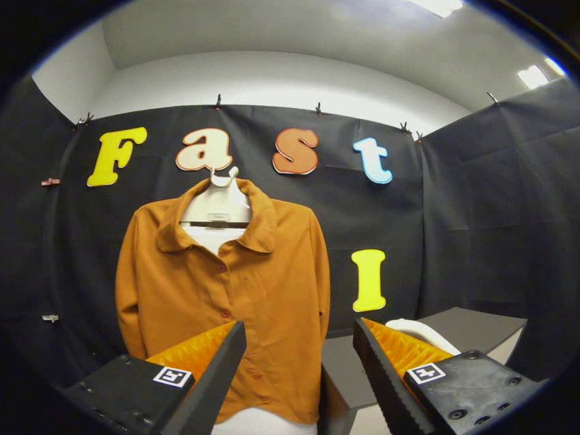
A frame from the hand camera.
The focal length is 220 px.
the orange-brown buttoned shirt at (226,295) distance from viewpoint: 37.0 cm
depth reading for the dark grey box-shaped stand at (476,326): 40.0 cm
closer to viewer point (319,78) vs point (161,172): point (161,172)
